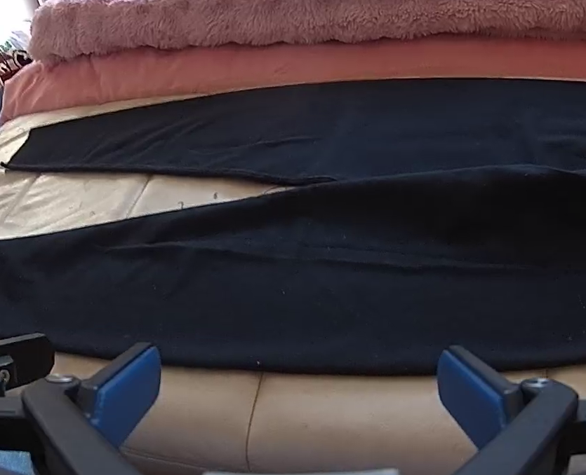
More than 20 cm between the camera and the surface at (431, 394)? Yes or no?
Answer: Yes.
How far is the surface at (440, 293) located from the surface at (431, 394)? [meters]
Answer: Roughly 0.085 m.
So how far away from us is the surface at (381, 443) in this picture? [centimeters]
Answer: Roughly 32.5 cm.
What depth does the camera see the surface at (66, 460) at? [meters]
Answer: Roughly 0.066 m.
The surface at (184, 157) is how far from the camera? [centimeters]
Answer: Roughly 59.8 cm.
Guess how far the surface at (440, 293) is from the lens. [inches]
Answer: Roughly 15.3 in.
